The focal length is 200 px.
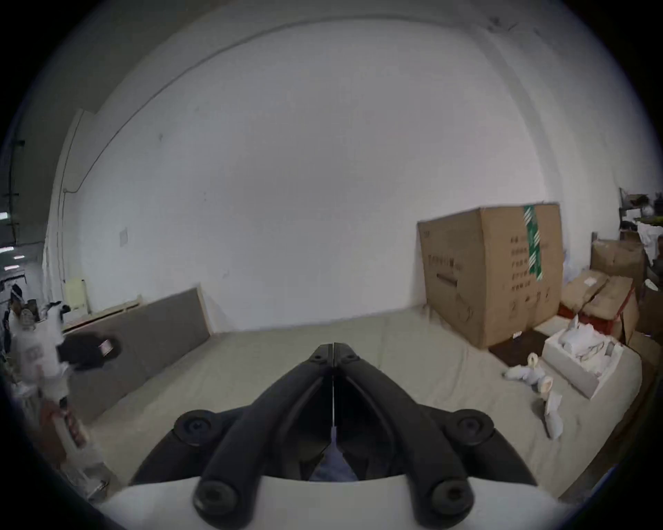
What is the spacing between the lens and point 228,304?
1.222 meters

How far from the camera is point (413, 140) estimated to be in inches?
39.45

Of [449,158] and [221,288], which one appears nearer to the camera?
[449,158]

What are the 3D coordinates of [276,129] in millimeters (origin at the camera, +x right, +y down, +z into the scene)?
(-365, -900, 1060)

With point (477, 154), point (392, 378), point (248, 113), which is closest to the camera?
point (392, 378)

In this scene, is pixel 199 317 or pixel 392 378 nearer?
pixel 392 378

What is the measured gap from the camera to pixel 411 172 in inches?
40.78

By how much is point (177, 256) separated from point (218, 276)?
0.442 m

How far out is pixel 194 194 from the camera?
1.157 meters

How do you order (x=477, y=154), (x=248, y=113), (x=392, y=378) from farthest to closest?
(x=248, y=113)
(x=477, y=154)
(x=392, y=378)

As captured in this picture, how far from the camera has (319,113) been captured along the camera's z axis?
1.025 meters

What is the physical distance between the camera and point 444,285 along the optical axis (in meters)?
0.835

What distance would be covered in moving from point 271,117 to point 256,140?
0.668 feet

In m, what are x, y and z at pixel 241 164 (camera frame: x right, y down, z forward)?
(-0.601, -0.671, 1.109)

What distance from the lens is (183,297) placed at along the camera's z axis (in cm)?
102.3

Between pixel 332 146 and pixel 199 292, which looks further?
pixel 199 292

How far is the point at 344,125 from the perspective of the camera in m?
1.026

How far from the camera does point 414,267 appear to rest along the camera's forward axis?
1.108m

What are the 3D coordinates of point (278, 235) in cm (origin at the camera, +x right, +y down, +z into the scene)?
(-31.7, -18.2, 114.5)

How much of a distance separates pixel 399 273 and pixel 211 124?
1.765 metres

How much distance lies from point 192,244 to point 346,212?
3.650ft

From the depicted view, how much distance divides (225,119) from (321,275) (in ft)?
4.546

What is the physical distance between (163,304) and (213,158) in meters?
1.041
